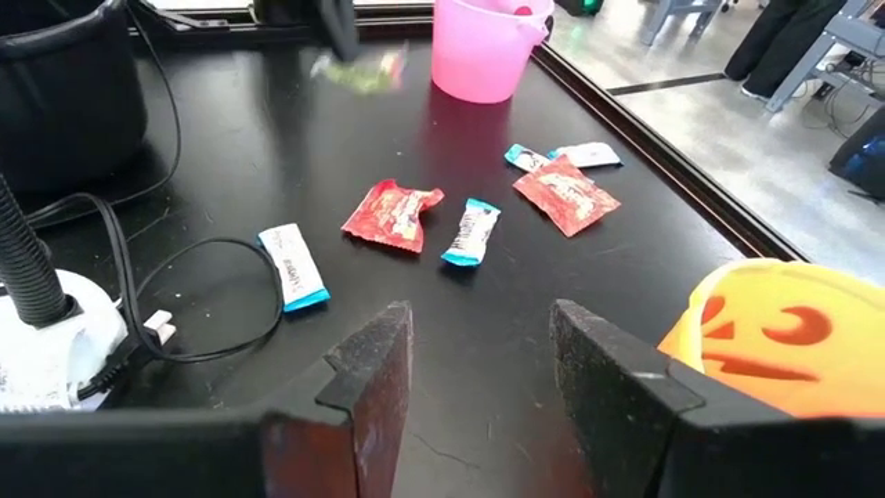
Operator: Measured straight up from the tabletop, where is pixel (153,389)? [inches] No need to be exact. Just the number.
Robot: 0
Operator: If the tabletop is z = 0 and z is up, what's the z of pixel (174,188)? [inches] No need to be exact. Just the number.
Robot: 0
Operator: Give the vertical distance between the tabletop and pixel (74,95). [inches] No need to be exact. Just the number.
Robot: 4
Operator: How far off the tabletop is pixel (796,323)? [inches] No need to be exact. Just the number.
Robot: 4
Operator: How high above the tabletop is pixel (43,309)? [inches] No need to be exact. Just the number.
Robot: 2
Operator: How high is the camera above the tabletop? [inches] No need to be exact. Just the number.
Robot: 12
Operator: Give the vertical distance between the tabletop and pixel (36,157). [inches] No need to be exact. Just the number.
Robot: 2
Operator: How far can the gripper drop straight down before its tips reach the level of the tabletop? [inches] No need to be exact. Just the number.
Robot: 8
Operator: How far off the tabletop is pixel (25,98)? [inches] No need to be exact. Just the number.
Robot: 4
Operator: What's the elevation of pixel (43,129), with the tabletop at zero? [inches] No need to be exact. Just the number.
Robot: 3
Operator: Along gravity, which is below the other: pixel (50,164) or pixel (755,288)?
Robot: pixel (50,164)
